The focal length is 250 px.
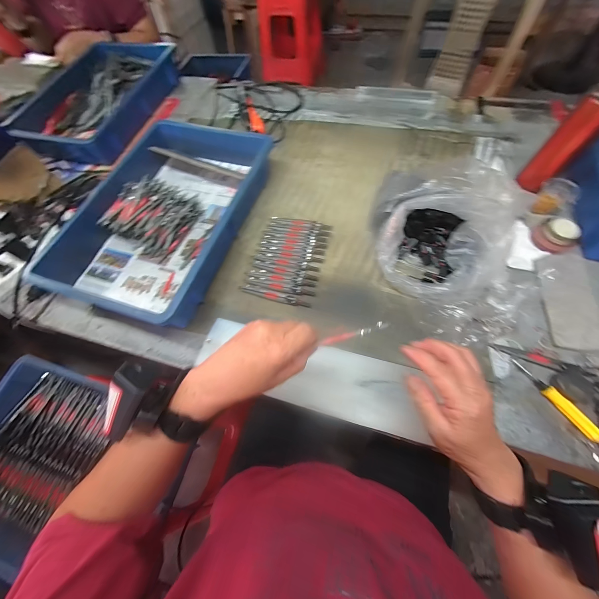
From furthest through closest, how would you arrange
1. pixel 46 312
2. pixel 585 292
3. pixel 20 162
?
pixel 20 162, pixel 46 312, pixel 585 292

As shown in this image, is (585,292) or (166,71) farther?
(166,71)

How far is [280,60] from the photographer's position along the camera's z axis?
5.456ft

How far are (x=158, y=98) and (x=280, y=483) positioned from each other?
98.4cm

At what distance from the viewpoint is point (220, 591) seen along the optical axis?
0.600 ft

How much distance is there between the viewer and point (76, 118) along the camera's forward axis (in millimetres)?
704

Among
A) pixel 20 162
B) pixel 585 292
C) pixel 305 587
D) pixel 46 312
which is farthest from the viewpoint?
pixel 20 162

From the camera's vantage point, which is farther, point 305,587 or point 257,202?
point 257,202

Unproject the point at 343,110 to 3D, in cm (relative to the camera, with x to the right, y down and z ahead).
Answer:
(11.4, -49.1, 65.9)

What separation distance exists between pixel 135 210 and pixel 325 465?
0.565m

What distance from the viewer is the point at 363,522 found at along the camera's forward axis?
0.264m

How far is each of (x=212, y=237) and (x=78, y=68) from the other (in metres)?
0.815

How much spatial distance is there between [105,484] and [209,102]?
0.873m

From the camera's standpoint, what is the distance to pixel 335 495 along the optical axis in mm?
310

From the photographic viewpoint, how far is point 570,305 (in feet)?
1.318

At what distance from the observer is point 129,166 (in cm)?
54.1

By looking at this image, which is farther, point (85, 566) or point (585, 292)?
point (585, 292)

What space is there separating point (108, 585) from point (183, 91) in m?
1.029

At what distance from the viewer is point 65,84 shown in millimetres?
732

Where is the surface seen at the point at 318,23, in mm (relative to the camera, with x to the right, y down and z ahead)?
(125, -1814, 1670)

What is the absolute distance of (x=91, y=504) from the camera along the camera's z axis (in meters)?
0.225

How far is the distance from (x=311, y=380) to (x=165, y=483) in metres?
0.202

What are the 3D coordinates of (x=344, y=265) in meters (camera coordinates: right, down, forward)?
(0.082, -0.063, 0.466)
